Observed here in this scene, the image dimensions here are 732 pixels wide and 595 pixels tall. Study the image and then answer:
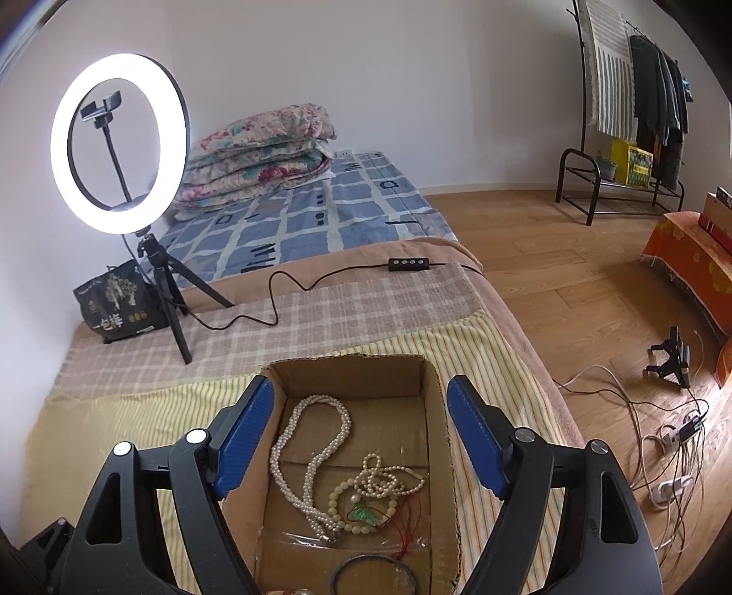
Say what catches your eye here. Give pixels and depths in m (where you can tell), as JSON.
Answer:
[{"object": "necklace", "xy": [311, 439]}, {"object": "strand", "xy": [389, 476]}, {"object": "box", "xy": [347, 366], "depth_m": 0.262}]

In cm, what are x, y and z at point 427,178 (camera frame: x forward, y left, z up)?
(147.7, -38.5, 72.2)

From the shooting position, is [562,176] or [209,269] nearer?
[209,269]

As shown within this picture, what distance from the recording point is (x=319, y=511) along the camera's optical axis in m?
0.193

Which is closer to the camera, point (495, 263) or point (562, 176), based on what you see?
point (495, 263)

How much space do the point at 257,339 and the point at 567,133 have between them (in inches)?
81.89

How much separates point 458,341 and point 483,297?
0.353ft

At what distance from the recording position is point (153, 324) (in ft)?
1.413

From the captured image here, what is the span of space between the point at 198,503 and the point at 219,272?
0.626 m

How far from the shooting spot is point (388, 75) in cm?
106.8

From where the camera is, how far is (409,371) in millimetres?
258

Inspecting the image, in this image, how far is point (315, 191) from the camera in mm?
907

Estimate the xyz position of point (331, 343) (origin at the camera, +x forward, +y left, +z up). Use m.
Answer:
(0.364, 0.037, -0.051)

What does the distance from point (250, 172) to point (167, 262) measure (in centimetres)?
73.9

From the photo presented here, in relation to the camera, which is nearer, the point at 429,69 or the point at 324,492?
the point at 324,492

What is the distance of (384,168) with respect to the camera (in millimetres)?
1033

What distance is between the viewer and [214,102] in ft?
3.392

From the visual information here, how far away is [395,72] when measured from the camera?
1.058 m
